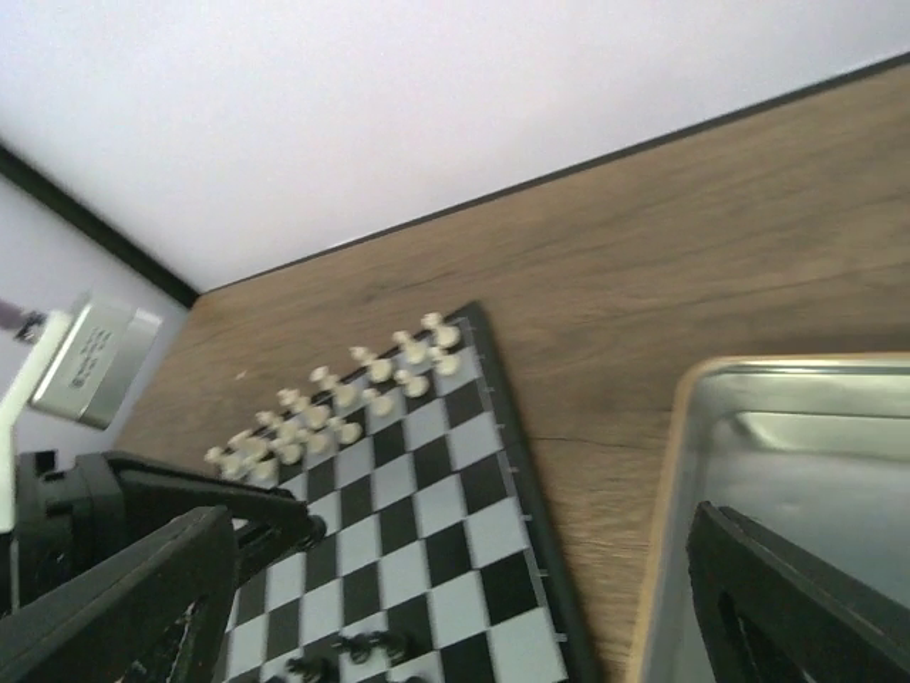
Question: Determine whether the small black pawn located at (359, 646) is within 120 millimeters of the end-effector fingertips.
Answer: No.

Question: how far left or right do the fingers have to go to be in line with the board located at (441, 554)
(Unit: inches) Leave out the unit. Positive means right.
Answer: -0.4

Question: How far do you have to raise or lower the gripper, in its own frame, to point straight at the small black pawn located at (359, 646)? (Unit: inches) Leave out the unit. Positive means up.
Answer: -8.5

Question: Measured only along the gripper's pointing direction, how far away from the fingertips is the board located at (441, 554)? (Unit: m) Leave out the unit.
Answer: 0.167

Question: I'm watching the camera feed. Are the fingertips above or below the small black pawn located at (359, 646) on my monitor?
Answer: Above.

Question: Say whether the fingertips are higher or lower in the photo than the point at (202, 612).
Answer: Higher.

